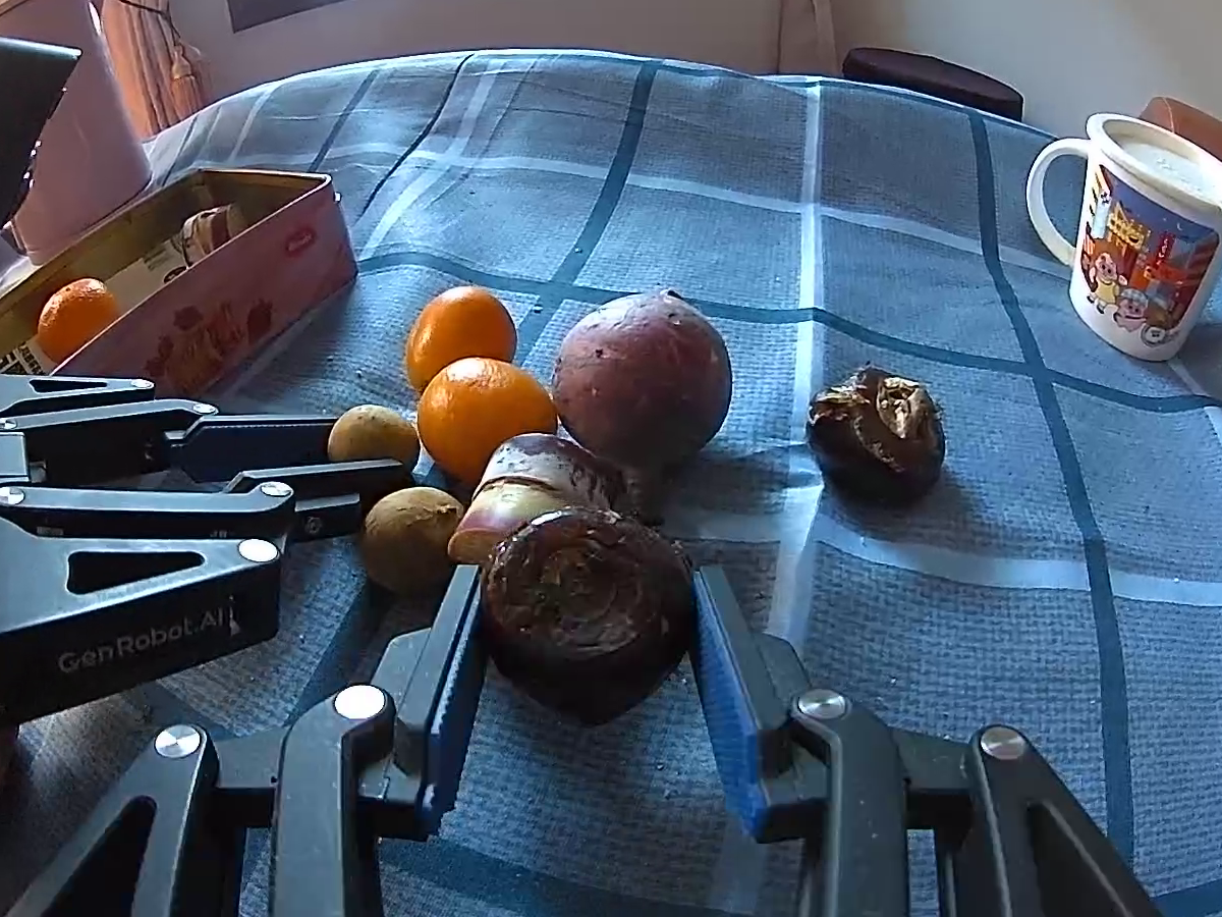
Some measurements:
[request] Do you know how wide the dark fruit at [586, 599] is? Report lengths in millimeters.
[reply] 38
[request] Estimate the distance between the camera and the pink kettle. Report lengths in millimeters.
[reply] 347
[request] For the log: distance between the dark fruit at [586, 599] and the pink kettle at [88, 162]? Report lengths in millimeters.
[reply] 519
